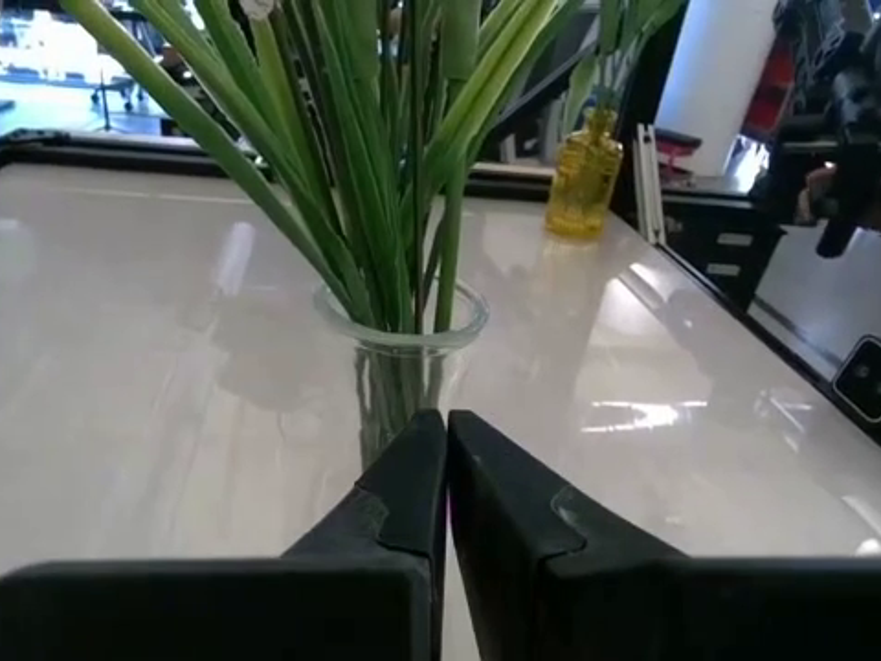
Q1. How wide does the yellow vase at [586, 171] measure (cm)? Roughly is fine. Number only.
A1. 7

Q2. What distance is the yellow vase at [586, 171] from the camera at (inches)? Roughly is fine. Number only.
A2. 25

